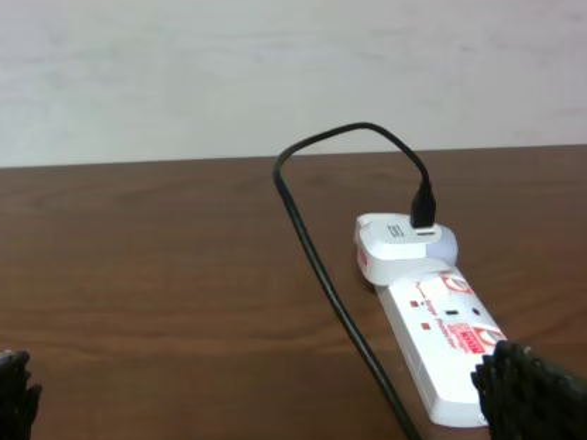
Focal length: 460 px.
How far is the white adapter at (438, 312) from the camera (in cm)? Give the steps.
Actual size ≈ 6.2 cm
Opposite edges: (394, 333), (475, 296)
Size in pixels = √((475 − 394)² + (333 − 296)²) = 89 px
Depth = focal length × actual size ÷ size in pixels = 460 × 6.2 ÷ 89 = 32.0 cm
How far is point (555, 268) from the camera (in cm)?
38.3
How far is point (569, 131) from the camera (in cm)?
61.0
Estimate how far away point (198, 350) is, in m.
0.321
